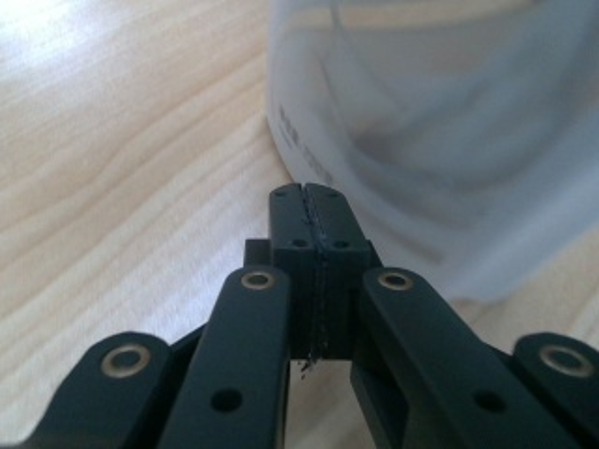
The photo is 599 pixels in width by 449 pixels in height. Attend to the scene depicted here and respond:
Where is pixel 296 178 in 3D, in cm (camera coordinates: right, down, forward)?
(-0.1, -1.5, 12.9)

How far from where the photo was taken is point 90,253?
0.118 m

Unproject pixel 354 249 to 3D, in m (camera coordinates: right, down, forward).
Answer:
(0.011, 0.005, 0.081)

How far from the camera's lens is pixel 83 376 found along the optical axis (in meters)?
0.055

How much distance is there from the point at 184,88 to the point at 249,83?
0.025m

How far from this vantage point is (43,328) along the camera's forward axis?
10.8 cm

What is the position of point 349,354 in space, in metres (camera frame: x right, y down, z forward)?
(0.010, 0.027, 0.085)

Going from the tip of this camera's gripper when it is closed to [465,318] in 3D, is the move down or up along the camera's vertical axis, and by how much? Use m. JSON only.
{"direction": "down", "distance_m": 0.025}

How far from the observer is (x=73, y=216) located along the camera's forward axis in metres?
0.123

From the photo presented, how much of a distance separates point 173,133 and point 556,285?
133 millimetres

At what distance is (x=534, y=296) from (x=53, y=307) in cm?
14.1

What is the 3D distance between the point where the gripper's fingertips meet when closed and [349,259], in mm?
32

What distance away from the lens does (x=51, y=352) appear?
0.346ft

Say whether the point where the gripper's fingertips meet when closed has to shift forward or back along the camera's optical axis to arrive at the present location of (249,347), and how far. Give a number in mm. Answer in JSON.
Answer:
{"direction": "back", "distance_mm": 53}

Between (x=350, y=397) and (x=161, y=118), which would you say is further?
(x=161, y=118)

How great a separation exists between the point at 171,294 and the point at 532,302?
107mm

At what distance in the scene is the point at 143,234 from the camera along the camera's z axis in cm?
12.3

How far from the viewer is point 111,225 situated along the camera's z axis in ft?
0.404

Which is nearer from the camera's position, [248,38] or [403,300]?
[403,300]

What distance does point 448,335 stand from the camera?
62 millimetres

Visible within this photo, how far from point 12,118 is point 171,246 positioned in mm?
78

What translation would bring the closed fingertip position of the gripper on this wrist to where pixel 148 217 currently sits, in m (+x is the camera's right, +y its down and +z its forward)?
(-0.051, -0.004, 0.013)

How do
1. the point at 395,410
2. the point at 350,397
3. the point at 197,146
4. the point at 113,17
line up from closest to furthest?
1. the point at 395,410
2. the point at 350,397
3. the point at 197,146
4. the point at 113,17

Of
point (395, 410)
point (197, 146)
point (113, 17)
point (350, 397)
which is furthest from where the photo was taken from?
point (113, 17)

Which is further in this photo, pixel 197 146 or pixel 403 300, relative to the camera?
pixel 197 146

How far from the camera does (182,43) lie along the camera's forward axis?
0.160 metres

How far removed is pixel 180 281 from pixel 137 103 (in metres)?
0.071
